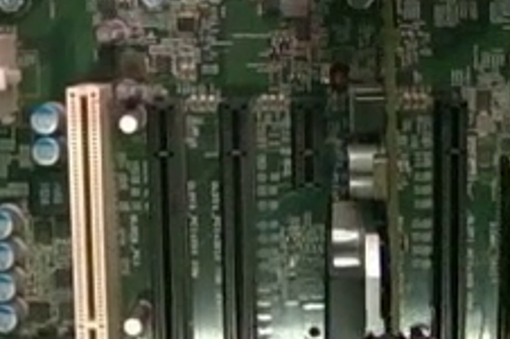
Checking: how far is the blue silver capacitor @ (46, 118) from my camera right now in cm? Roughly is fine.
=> Estimated at 25 centimetres.
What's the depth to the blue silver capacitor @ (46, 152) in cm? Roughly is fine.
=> I'd estimate 25 centimetres.
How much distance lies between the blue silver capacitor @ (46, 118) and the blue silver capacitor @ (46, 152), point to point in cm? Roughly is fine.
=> Close to 1 centimetre.
